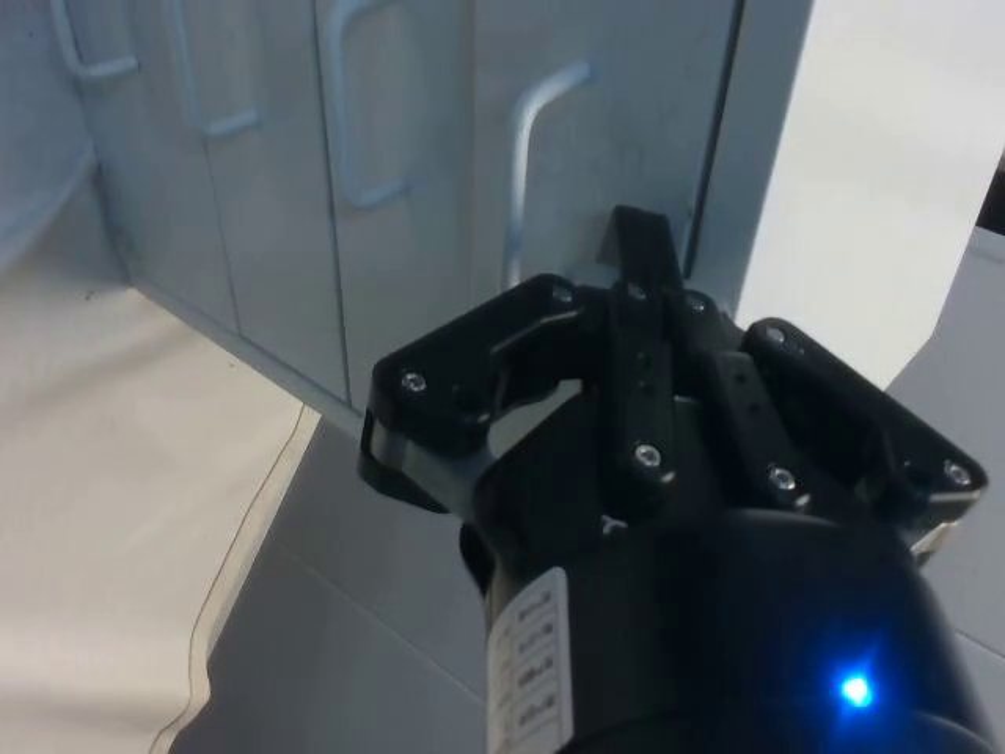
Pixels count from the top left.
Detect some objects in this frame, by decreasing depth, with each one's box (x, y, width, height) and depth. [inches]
1. beige fabric sheet: [0, 184, 316, 570]; 23.3 in
2. gray cabinet: [53, 0, 292, 410]; 15.2 in
3. gray cabinet: [317, 0, 156, 410]; 11.5 in
4. gray cabinet: [471, 0, 264, 295]; 9.8 in

